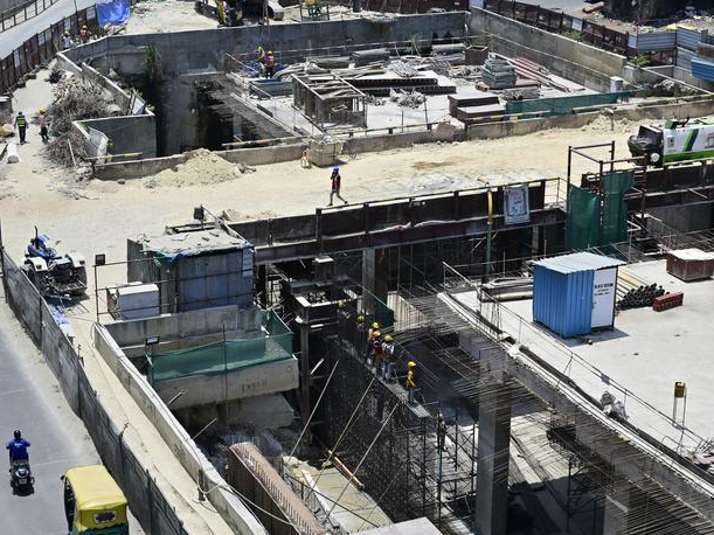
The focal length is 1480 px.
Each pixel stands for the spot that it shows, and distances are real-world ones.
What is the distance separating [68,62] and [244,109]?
27.6 feet

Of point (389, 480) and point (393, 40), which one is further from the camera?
point (393, 40)

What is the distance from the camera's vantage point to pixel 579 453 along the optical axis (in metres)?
31.6

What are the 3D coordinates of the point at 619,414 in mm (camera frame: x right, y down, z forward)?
(5256, 2929, 29651)

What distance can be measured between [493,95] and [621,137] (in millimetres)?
7613

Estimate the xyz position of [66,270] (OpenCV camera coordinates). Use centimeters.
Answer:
(-824, 8, 4187)

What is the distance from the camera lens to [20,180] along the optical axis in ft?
174

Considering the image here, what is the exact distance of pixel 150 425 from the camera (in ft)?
113

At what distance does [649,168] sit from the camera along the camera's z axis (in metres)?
48.8

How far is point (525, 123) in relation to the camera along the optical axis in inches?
2325

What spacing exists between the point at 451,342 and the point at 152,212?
1300 cm

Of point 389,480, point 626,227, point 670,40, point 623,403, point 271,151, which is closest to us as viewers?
point 623,403

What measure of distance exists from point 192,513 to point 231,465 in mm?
2711

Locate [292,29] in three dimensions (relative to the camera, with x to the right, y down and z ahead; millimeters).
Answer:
(-3292, -12176, 75345)

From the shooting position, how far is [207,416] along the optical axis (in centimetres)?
4030

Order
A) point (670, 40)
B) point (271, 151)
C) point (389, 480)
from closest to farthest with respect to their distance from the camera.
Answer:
point (389, 480) < point (271, 151) < point (670, 40)

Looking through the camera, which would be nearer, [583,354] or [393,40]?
[583,354]

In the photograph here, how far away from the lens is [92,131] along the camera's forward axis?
56400 mm

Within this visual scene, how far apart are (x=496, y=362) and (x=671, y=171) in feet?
55.6

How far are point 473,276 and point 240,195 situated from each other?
863 cm

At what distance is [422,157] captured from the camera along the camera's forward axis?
56020 mm

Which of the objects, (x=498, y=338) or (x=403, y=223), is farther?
(x=403, y=223)

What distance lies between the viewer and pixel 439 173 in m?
53.6
